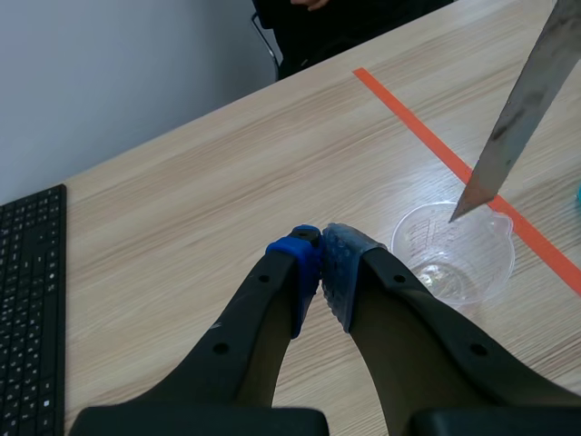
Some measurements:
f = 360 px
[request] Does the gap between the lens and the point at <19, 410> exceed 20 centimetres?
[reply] yes
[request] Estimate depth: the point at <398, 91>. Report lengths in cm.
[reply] Somewhere near 54.2 centimetres.
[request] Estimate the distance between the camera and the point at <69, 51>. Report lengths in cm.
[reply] Estimated at 65.3 centimetres.
